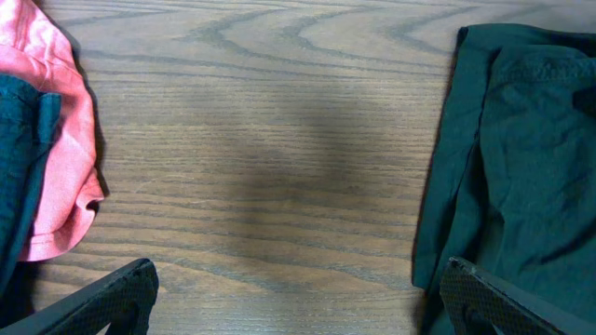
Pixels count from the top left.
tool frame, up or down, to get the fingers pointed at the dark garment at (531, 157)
Down.

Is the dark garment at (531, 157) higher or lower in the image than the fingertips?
Higher.

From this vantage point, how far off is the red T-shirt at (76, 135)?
9.9 inches.

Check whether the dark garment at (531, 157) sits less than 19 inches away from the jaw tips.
Yes.

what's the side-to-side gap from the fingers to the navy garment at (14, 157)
Left 8.0 inches.

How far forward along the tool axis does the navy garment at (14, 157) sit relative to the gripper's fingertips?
4.8 inches.

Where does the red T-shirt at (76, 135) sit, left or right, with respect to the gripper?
Left.

